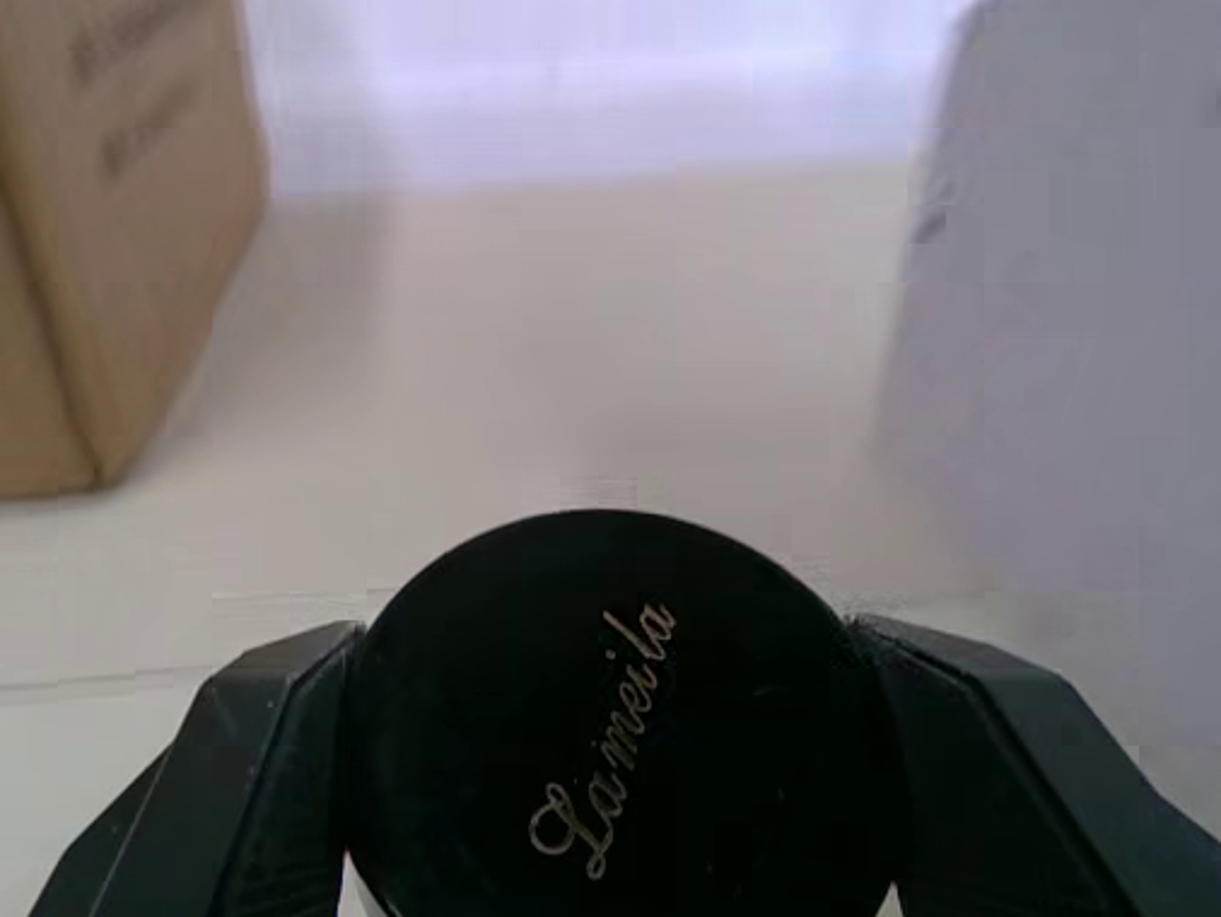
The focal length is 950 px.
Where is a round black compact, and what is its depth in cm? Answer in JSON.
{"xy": [621, 771], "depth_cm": 7.8}
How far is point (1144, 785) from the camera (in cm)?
6.3
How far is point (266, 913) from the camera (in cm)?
6.3
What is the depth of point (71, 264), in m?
0.266
